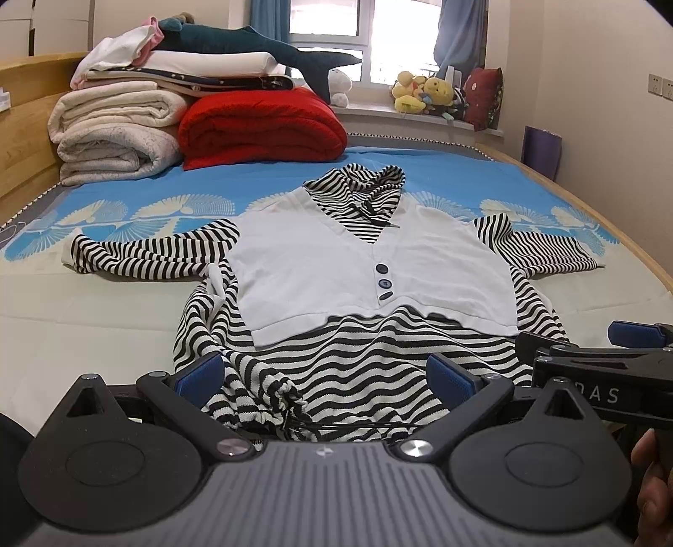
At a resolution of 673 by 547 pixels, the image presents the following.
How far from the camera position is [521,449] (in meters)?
0.052

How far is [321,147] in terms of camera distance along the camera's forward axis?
978 mm

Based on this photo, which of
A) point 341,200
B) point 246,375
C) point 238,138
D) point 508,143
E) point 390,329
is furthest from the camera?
point 508,143

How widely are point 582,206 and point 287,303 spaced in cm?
103.5

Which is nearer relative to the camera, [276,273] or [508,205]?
[276,273]

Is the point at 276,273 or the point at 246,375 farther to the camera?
the point at 276,273

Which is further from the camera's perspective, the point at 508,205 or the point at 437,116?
the point at 437,116

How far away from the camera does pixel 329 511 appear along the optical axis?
0.141ft

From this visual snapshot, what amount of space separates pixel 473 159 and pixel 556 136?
0.519 meters

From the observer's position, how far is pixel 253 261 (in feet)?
1.568

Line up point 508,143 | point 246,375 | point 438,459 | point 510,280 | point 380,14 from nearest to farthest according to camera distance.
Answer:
point 438,459
point 246,375
point 510,280
point 508,143
point 380,14

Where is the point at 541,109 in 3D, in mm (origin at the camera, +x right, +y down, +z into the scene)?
(1146, -911, 1200)

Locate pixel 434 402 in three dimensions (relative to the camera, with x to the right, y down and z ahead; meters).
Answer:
(0.102, 0.118, 0.273)

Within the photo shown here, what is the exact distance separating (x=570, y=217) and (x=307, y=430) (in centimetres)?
100.6

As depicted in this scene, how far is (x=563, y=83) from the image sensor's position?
996 millimetres

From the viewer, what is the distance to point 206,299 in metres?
0.340

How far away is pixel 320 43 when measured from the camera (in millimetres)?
1779

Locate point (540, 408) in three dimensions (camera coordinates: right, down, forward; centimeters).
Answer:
(5.8, 3.5, 6.5)

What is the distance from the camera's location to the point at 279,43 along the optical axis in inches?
35.99

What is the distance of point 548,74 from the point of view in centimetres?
107.0

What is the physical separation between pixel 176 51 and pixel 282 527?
130.0 centimetres

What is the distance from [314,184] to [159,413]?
2.453 feet

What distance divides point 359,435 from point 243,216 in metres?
0.499
